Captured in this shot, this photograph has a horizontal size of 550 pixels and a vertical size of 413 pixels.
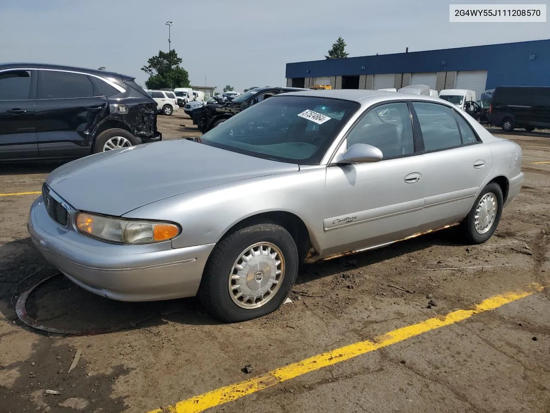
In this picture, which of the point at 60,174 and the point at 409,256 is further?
the point at 409,256

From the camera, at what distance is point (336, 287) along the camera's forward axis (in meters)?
3.78

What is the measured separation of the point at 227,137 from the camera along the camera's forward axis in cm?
404

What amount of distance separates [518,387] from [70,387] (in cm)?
240

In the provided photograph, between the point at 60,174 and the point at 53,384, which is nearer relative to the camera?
the point at 53,384

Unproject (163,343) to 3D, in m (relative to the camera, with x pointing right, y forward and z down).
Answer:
(-0.68, 2.86, 0.83)

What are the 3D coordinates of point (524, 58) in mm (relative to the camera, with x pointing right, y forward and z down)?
(17778, 33656, -10501)

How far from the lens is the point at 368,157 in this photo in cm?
332

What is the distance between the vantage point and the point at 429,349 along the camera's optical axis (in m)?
2.95

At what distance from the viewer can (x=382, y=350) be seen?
9.53ft

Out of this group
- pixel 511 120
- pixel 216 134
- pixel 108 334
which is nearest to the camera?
pixel 108 334

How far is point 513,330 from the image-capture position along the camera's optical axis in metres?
3.26

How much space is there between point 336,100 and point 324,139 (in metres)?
0.55

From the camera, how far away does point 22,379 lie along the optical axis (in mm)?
2455

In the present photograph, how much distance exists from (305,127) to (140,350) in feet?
6.71

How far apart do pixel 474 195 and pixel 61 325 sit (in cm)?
372

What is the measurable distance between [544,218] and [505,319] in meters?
3.53

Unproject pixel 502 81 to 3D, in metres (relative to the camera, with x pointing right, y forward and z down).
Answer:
(16.71, 34.81, -9.19)

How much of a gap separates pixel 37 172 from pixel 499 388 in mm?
7472

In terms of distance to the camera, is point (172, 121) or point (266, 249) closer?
point (266, 249)

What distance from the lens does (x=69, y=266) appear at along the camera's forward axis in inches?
110

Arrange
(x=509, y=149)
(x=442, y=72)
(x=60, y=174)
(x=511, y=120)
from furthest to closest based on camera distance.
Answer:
(x=442, y=72)
(x=511, y=120)
(x=509, y=149)
(x=60, y=174)

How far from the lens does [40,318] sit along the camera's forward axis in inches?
120
